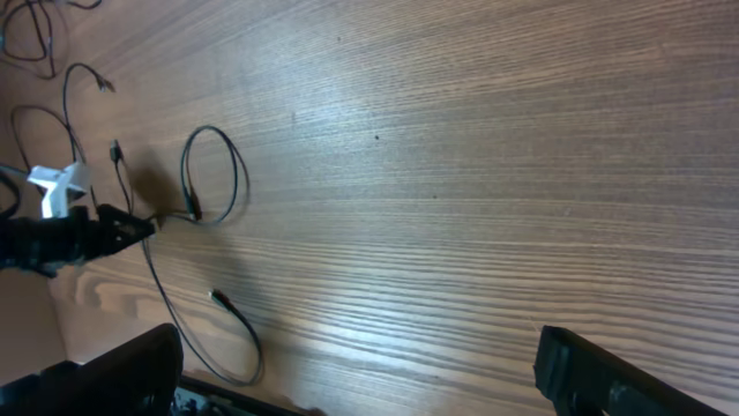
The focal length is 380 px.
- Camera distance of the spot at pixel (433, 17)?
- 11.7 inches
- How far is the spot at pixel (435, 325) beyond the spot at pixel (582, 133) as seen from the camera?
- 3.4 inches
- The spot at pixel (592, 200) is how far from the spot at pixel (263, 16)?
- 13.6 inches
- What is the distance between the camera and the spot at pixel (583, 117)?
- 10.3 inches
